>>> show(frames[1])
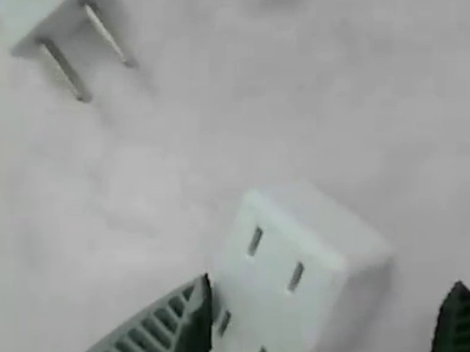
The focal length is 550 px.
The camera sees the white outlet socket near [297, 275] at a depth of 11.1 cm.
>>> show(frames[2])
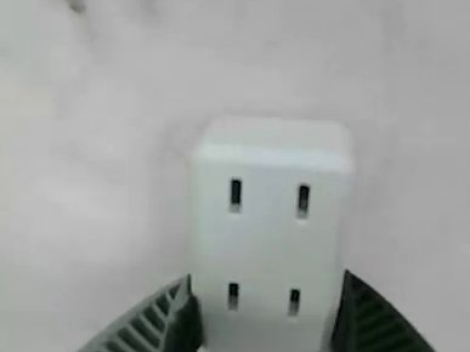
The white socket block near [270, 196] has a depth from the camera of 9.8 cm.
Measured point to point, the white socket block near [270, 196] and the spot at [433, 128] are 4.5 cm apart.
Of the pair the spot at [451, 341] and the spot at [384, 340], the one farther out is the spot at [451, 341].
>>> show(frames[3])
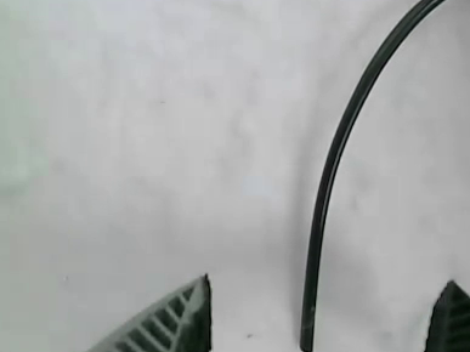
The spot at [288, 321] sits 15.6 cm from the camera.
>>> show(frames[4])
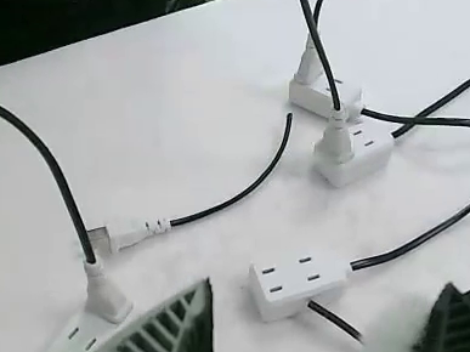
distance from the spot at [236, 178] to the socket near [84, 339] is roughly 13.9 cm
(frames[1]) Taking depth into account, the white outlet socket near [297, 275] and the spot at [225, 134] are 3.9 cm apart.
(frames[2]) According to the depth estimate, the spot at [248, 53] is 11.3 cm from the camera.
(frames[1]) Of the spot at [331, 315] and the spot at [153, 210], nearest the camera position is the spot at [331, 315].
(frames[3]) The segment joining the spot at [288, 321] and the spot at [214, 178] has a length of 4.7 cm.
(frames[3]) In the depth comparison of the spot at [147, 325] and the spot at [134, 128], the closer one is the spot at [147, 325].
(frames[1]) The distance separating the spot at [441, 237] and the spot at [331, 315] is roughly 4.0 cm.
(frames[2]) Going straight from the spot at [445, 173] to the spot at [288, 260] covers 4.6 cm.
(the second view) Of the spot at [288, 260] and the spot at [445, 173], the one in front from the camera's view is the spot at [288, 260].
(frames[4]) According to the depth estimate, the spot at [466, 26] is 48.0 cm from the camera.
